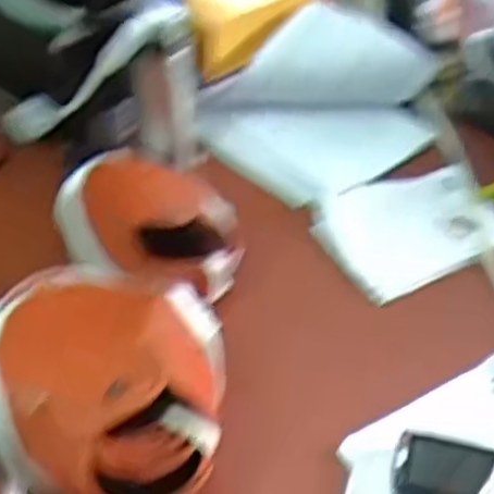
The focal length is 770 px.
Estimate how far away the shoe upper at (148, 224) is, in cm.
88.5
